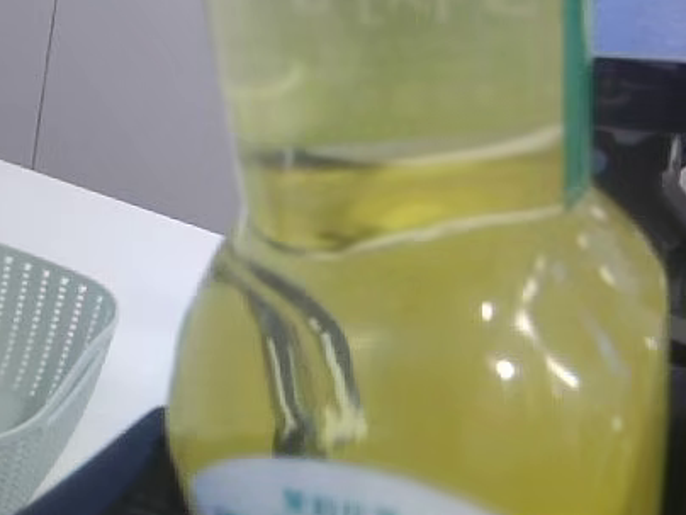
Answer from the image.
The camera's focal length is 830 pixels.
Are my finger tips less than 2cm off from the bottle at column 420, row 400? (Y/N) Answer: N
